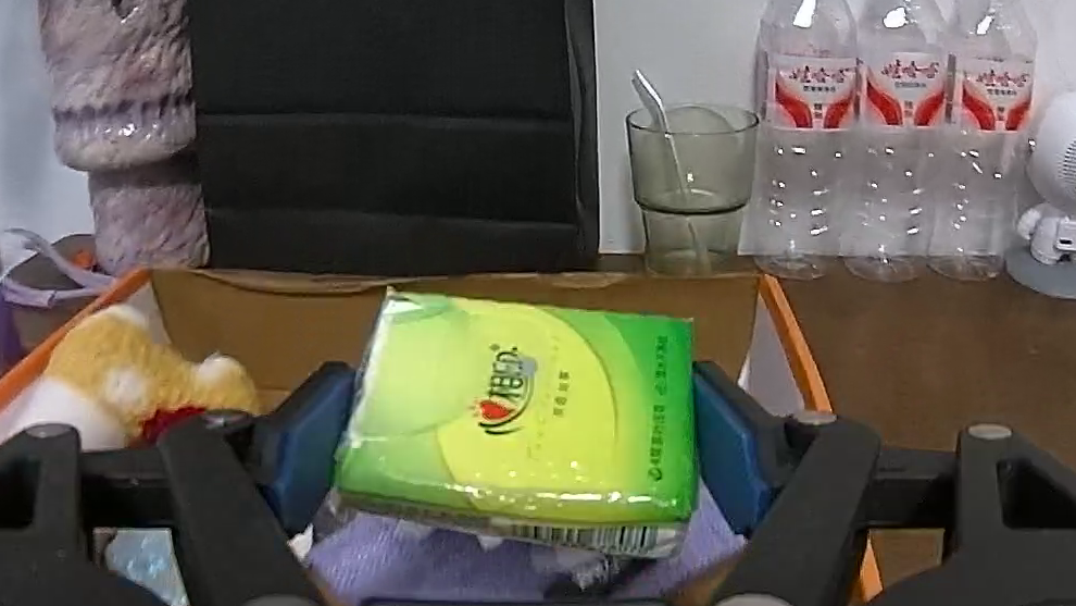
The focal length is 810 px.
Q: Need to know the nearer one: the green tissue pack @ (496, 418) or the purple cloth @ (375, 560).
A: the green tissue pack
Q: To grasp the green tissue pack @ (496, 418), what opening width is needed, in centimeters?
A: 5.6 cm
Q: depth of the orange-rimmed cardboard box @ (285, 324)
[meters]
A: 0.407 m
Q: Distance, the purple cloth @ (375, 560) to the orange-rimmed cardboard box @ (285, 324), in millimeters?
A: 196 mm
